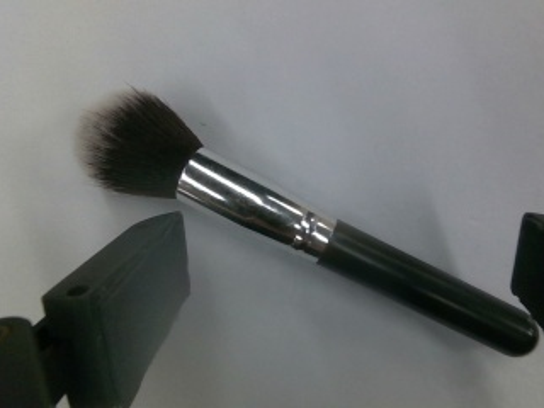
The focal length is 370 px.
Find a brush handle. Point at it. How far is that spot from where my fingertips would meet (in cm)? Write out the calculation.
Where the fingertips would meet: at (346, 225), depth ≈ 11.2 cm
Brush handle: at (356, 255), depth ≈ 12.1 cm
Forward = object depth - fingertip depth = 12.1 - 11.2 = 0.9 cm
Right of the fingertips ≈ 0.4 cm
Down from the fingertips ≈ 1.1 cm
Distance = √(forward² + right² + down²) = √(0.9² + 0.4² + 1.1²) = 1.5 cm
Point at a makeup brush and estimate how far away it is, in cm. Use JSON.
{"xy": [147, 157], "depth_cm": 11.8}
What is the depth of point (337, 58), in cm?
13.5
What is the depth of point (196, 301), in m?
0.137
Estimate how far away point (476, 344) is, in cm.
13.7
